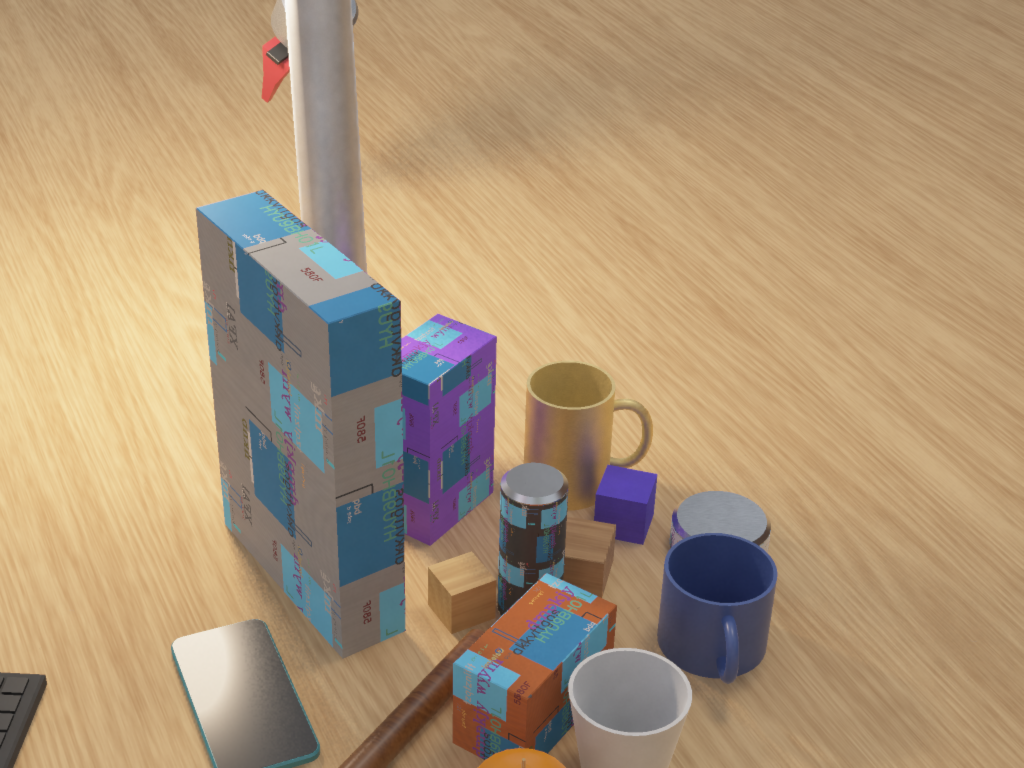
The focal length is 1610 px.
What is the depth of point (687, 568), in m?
1.305
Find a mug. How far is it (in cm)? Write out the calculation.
Position in the image: (577, 429)
Edges: (528, 377), (613, 465)
Apparent span = √((613 - 528)² + (465 - 377)²) = 122 px
Real span ≈ 11.1 cm
Distance from the camera = focal length · real span / apparent span = 1610 · 11.1 / 122 = 146.5 cm
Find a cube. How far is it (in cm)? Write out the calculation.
Position in the image: (626, 502)
Edges: (618, 539), (631, 469)
Apparent span = √((631 - 618)² + (539 - 469)²) = 71 px
Real span ≈ 6.2 cm
Distance from the camera = focal length · real span / apparent span = 1610 · 6.2 / 71 = 140.6 cm
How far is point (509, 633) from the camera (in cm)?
118.0
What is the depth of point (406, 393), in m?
1.318
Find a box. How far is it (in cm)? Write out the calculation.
Position in the image: (307, 416)
Edges: (294, 215), (334, 648)
Apparent span = √((334 - 294)² + (648 - 215)²) = 435 px
Real span ≈ 34.4 cm
Distance from the camera = focal length · real span / apparent span = 1610 · 34.4 / 435 = 127.3 cm
